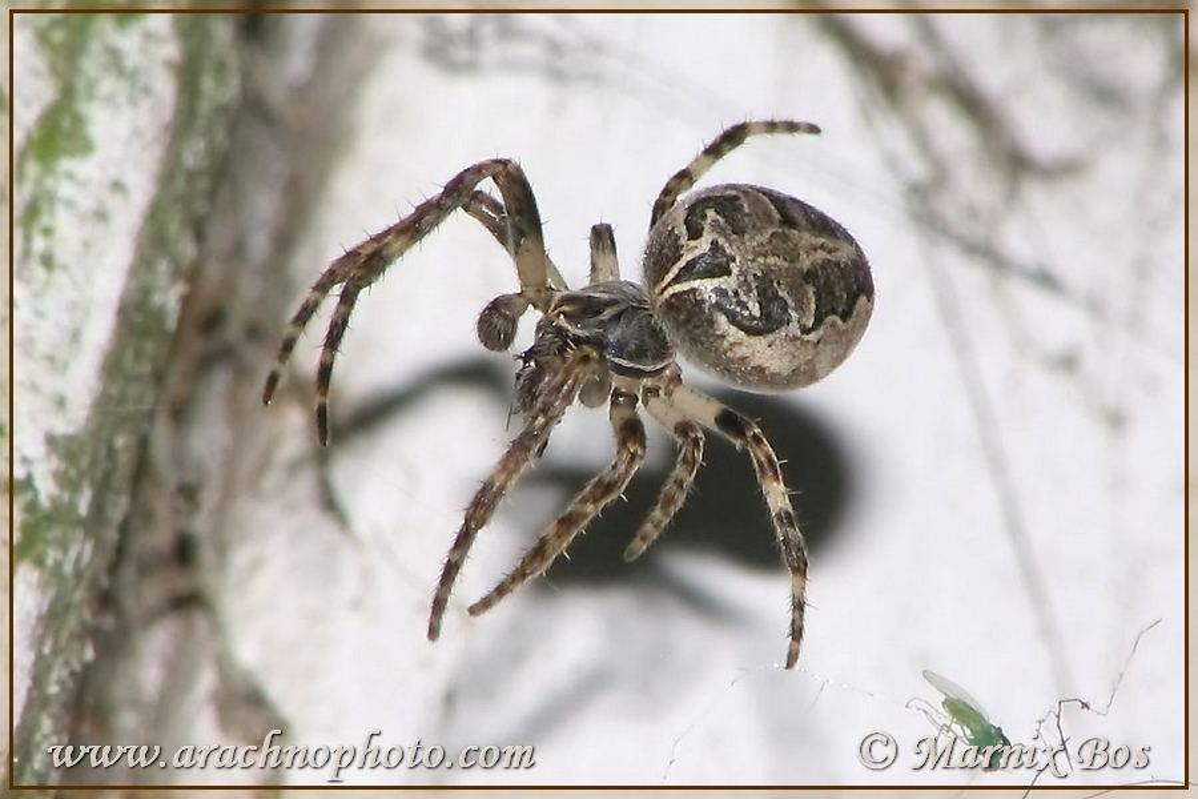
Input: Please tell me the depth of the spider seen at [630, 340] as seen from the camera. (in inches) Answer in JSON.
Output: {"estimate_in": 2.2}
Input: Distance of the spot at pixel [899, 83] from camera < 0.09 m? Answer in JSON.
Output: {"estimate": true}
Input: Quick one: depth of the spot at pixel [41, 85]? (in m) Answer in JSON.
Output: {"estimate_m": 0.055}
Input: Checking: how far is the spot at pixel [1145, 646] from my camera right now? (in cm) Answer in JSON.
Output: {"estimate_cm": 6.0}
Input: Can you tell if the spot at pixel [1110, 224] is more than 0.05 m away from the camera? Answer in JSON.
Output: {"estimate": true}
